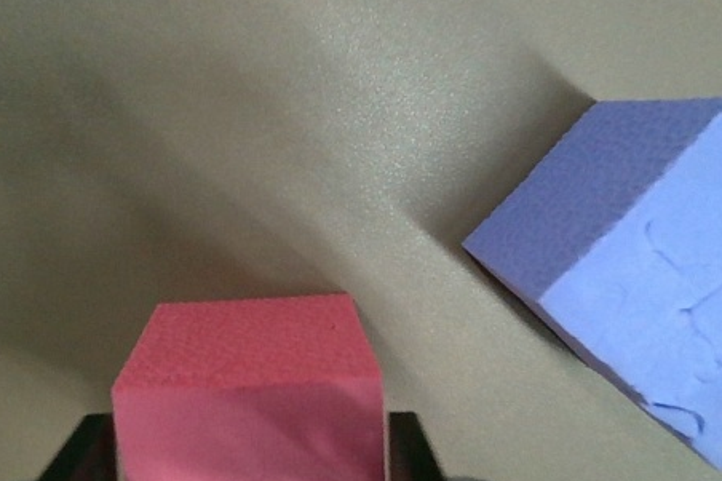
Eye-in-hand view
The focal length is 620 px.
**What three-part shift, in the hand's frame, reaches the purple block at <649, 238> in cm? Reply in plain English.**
The gripper-frame move from the fingertips to the purple block at <649, 238> is 8.6 centimetres right, 5.7 centimetres up and 2.8 centimetres back.

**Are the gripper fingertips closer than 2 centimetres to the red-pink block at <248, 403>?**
no

